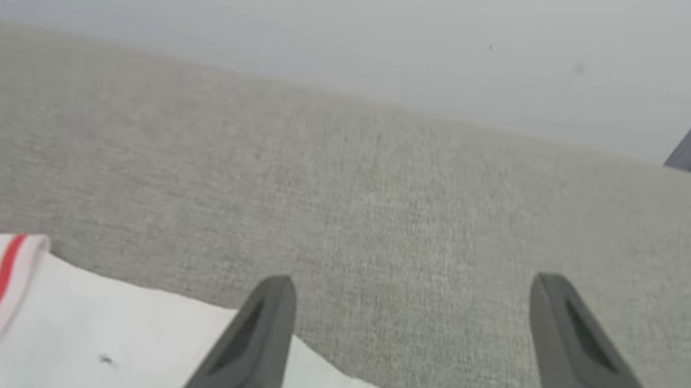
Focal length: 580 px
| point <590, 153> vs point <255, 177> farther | Point <590, 153> |
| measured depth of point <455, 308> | 19.9 cm |
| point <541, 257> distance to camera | 22.2 cm |
